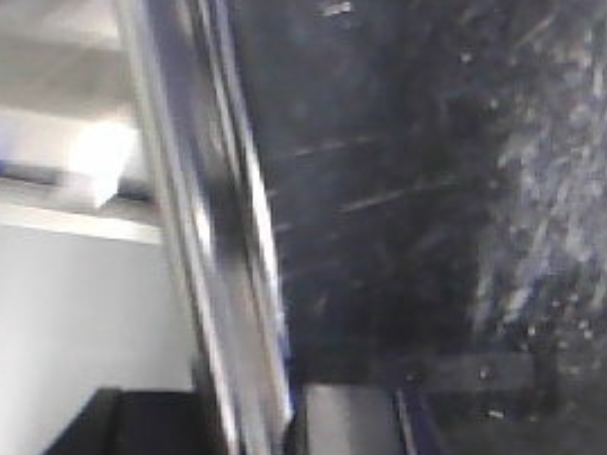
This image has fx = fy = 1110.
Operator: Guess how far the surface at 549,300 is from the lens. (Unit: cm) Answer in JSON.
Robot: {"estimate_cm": 17.4}
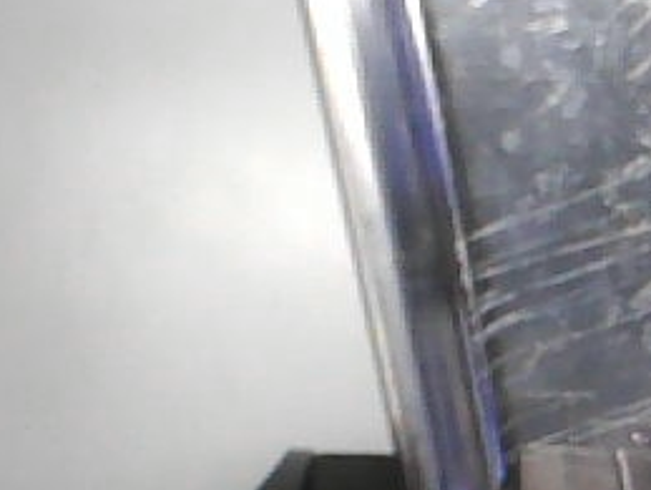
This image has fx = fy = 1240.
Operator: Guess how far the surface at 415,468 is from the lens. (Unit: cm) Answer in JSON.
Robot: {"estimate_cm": 11.7}
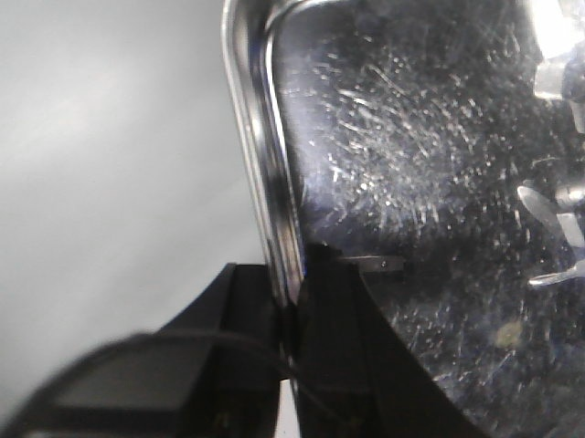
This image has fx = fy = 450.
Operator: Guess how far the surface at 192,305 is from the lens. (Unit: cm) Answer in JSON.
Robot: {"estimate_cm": 10.0}
